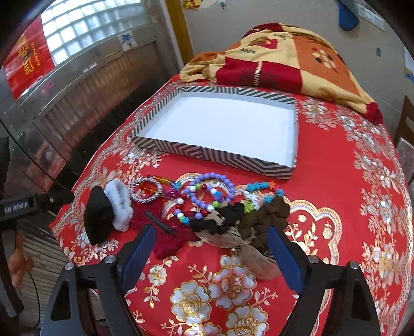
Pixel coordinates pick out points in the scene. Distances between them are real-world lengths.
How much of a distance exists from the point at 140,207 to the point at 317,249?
272 mm

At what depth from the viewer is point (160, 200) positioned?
24.5 cm

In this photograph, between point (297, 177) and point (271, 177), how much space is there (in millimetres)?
45

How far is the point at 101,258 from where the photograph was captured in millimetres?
208

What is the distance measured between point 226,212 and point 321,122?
32.8 cm

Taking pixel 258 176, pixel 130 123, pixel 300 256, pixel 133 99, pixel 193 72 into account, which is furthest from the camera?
pixel 133 99

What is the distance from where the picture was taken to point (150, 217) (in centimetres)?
21.5

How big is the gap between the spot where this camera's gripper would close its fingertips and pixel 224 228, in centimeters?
4.7

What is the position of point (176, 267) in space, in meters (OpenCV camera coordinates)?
(-0.044, 0.113, 0.191)

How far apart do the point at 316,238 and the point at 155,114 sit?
1.386 feet

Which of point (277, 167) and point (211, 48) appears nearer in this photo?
point (277, 167)

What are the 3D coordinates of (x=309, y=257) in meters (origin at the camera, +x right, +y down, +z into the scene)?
(0.055, 0.040, 0.067)

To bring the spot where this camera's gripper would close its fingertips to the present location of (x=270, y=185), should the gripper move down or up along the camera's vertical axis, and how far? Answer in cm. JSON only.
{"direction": "up", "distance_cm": 3.4}

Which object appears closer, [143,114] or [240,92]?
[240,92]

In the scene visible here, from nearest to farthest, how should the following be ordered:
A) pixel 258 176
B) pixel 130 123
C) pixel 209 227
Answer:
pixel 209 227 → pixel 258 176 → pixel 130 123

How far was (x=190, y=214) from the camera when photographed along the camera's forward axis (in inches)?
8.50

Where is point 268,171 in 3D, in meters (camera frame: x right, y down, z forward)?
(0.090, -0.018, 0.228)

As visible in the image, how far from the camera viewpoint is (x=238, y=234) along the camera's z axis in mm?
175

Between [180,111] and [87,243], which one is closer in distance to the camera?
[87,243]

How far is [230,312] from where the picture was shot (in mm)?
147

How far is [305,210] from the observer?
0.660 feet

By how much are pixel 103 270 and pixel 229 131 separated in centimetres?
30.6

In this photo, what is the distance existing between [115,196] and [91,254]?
0.128 meters

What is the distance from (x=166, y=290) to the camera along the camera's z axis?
0.568ft

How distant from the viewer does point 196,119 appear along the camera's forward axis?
1.149 ft

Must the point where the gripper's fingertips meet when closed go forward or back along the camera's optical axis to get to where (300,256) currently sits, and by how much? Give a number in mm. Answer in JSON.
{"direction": "back", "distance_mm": 61}

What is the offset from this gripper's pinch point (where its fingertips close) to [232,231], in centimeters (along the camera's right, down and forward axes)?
(2.7, 1.9, 4.9)
